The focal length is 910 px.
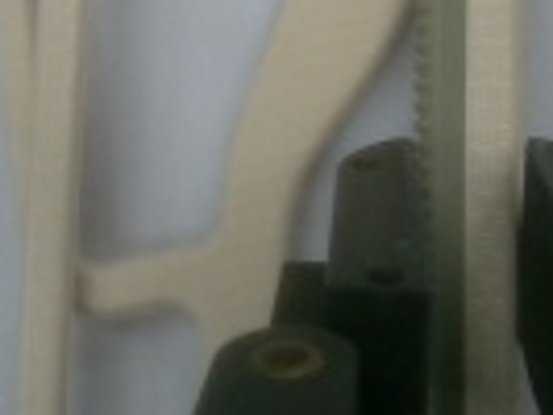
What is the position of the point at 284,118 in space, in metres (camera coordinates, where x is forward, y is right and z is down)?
(0.102, 0.001, -0.010)

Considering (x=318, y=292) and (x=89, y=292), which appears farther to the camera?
(x=89, y=292)

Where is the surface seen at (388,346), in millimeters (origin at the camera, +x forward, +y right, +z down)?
(73, 9, 11)

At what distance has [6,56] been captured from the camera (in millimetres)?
131

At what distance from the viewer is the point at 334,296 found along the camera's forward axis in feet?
0.242

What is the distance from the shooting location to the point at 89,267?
0.121 m

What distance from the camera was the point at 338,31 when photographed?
10.2 centimetres

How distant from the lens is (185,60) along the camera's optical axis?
0.130m

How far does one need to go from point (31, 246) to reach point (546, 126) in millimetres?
67

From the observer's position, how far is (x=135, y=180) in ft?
0.430

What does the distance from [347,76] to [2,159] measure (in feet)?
0.191

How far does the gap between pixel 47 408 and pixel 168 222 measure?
3.3 centimetres

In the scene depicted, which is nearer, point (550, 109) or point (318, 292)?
point (318, 292)

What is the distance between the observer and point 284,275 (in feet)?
0.300

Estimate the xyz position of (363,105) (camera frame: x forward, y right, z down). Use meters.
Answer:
(0.104, 0.010, -0.012)

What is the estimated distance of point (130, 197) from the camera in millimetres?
131

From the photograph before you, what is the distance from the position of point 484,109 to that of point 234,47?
45 mm

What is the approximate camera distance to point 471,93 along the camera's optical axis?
9.7cm
